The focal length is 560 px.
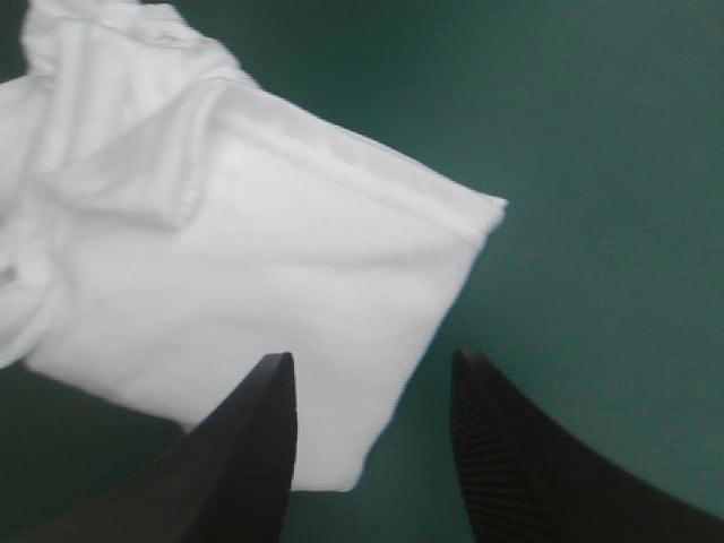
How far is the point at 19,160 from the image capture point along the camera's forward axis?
0.26m

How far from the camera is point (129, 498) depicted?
2.74 inches

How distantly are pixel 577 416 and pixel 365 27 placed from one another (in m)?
0.19

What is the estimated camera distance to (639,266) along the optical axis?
0.763 feet

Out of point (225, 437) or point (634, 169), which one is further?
point (634, 169)

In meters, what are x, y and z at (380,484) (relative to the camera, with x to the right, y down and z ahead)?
(0.008, 0.099, 0.233)

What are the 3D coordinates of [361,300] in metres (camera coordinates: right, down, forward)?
(0.000, 0.023, 0.233)

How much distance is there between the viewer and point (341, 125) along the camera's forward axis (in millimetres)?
252

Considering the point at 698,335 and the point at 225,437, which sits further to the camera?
the point at 698,335

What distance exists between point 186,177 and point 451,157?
0.381ft

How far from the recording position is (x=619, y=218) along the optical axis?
0.24 metres

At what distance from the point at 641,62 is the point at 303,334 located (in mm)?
186

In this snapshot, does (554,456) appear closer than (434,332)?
Yes

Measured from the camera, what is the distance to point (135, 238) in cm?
24.5

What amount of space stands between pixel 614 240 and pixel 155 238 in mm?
195

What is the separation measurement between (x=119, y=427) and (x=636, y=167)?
25.1 centimetres

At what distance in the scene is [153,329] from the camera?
0.781 feet

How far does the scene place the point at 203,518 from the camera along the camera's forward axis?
0.06 m

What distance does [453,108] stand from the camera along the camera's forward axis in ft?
0.82

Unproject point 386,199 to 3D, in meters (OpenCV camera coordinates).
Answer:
(0.011, -0.020, 0.239)

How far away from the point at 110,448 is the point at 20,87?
6.80 inches
